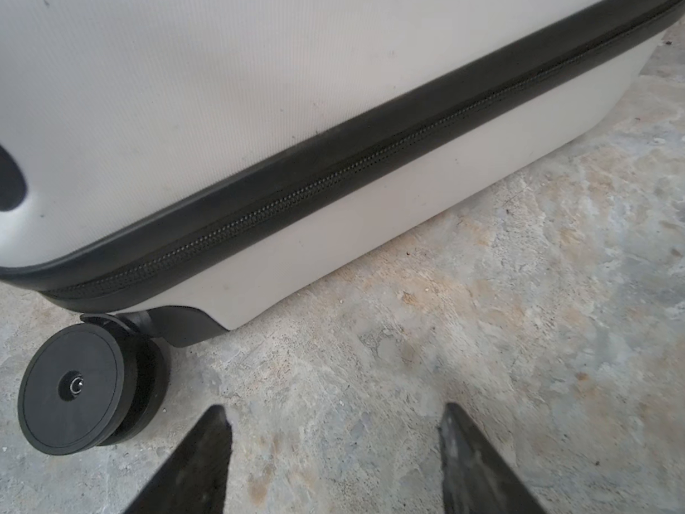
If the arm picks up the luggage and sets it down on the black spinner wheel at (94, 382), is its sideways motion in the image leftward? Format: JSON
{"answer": "yes"}
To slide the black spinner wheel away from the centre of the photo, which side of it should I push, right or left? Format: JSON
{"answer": "right"}
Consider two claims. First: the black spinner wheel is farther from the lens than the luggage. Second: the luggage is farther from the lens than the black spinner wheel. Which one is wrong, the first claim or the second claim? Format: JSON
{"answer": "the second claim"}
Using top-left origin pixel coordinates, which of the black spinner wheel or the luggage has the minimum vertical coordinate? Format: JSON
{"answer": "the luggage"}
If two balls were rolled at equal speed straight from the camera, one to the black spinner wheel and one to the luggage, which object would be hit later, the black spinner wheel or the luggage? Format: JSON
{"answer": "the black spinner wheel"}
